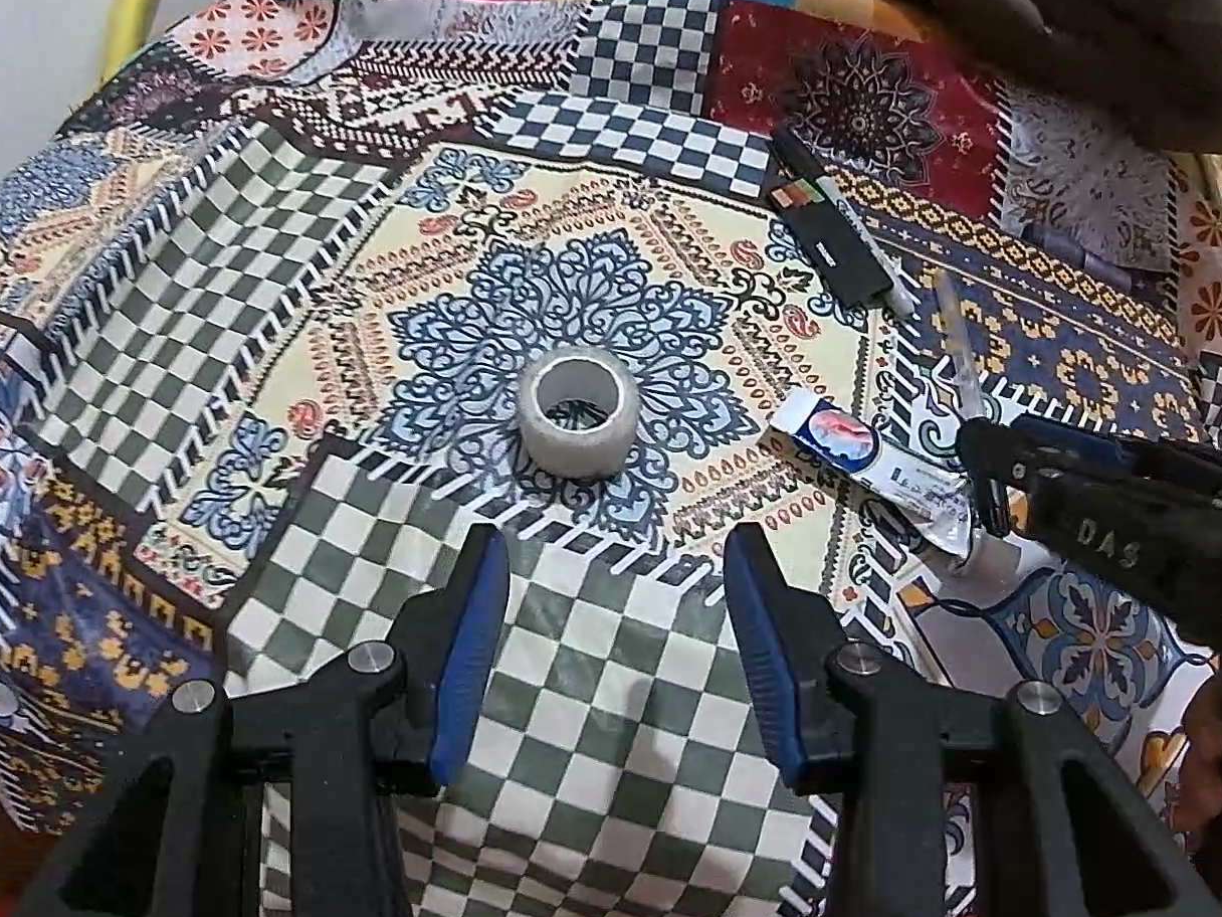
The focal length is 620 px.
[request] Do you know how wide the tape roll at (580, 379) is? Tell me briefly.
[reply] 3.6 centimeters wide.
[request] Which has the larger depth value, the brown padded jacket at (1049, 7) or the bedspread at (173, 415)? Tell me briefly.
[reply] Farther: the brown padded jacket
